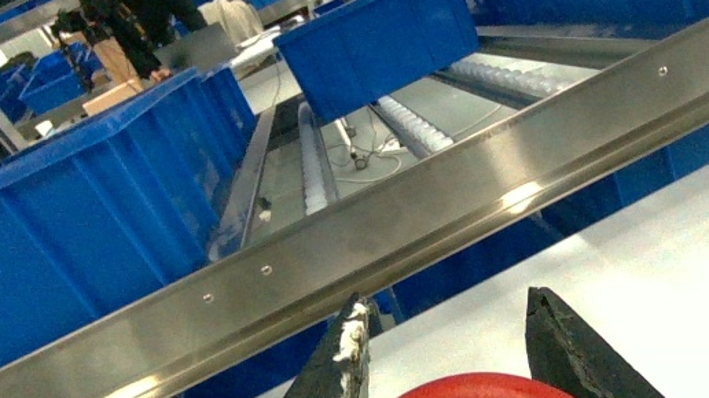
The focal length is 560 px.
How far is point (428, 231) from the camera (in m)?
0.516
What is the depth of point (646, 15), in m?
0.638
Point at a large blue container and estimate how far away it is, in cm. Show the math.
Pixel: (410, 28)
Edges: (299, 81), (465, 2)
Apparent size = √((465 − 299)² + (81 − 2)²) = 184 px
Actual size ≈ 32.4 cm
Depth = focal length × actual size / apparent size = 560 × 32.4 / 184 = 98.6 cm
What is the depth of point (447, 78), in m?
1.013
